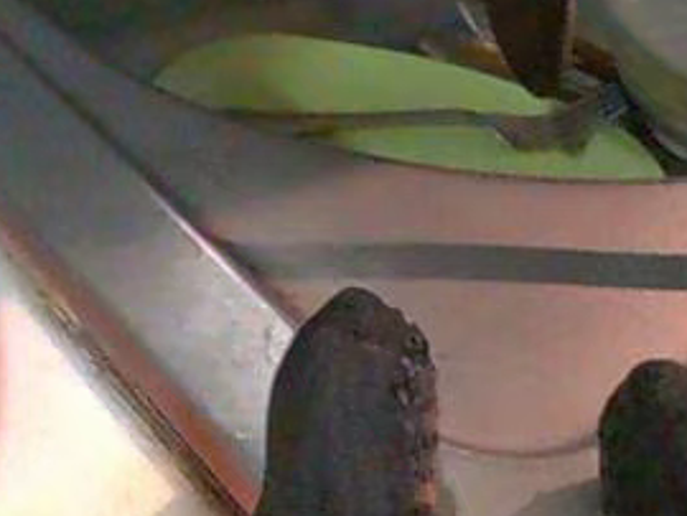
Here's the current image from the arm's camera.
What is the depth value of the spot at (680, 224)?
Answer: approx. 14.8 centimeters
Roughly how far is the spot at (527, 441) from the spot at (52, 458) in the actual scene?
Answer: approx. 5.7 centimeters
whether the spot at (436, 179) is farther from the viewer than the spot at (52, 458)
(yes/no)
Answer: yes
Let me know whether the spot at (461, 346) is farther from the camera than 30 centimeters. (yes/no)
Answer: no
